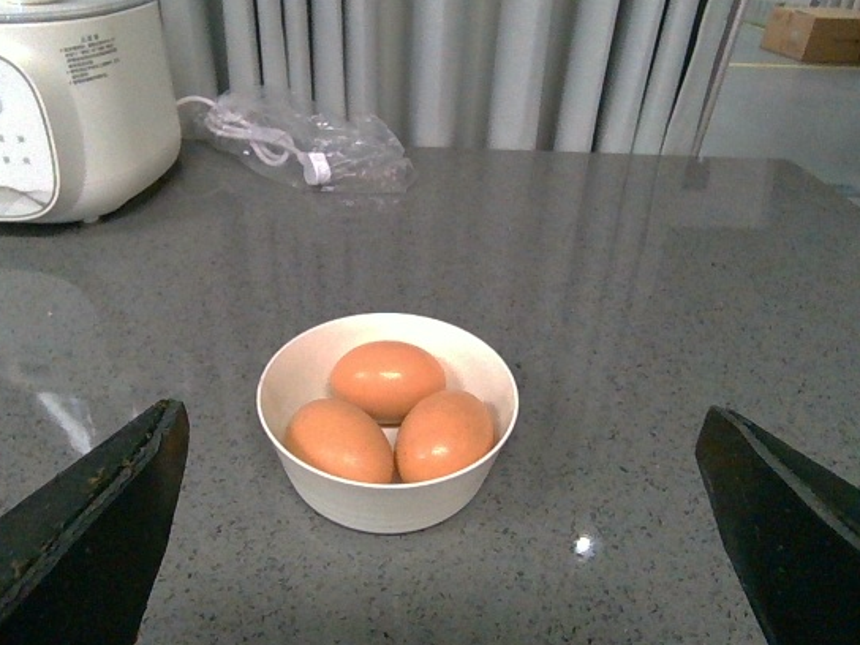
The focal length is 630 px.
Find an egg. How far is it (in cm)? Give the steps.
Position in the image: (446, 433)
Edge pixels: (395, 449), (491, 417)
Span in pixels = √((491 - 395)² + (449 - 417)²) = 101 px
Physical span ≈ 4.5 cm
Distance = focal length · physical span / span in pixels = 630 · 4.5 / 101 = 28.1 cm
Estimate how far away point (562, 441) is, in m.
0.326
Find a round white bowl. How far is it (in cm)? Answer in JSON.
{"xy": [294, 378], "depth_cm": 31.7}
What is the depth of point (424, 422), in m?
0.272
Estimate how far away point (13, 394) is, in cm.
35.6
